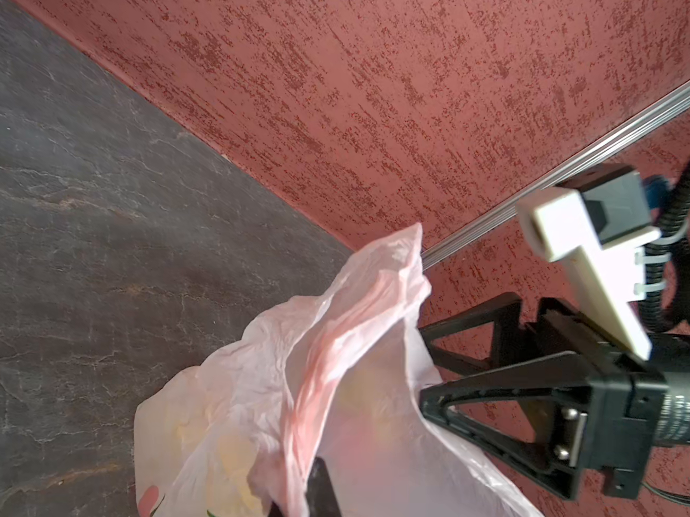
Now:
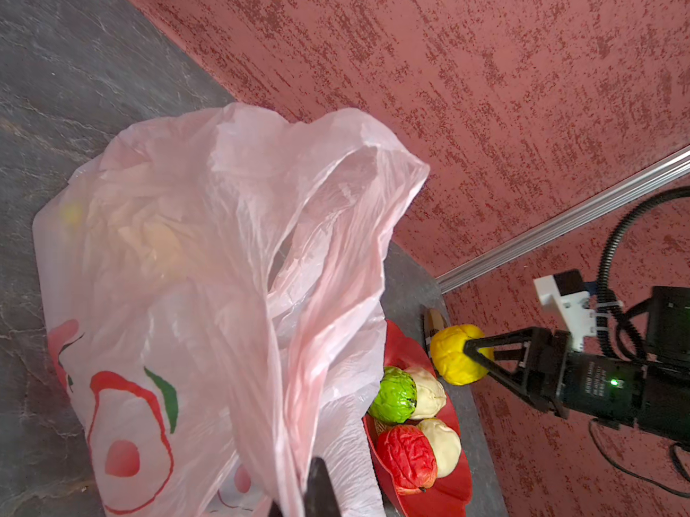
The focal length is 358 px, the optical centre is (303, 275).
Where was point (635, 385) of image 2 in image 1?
moved
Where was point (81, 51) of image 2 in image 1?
[33, 103]
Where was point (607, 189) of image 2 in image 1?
[526, 186]
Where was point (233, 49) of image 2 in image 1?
[177, 83]
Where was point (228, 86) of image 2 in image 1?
[176, 115]
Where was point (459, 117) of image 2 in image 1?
[388, 132]
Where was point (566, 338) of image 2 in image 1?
moved
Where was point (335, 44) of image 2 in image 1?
[271, 76]
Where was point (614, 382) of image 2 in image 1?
moved
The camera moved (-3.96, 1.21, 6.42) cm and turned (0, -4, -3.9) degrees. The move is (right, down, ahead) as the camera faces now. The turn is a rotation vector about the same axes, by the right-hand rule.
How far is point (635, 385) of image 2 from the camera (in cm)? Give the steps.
Match in image 1: it moved, so can't triangulate
Estimated depth ≈ 33.2 cm
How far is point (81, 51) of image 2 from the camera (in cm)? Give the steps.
Match in image 1: (33, 103)
Lens distortion: small, but non-square pixels can throw off triangulation
Estimated depth ≈ 38.1 cm
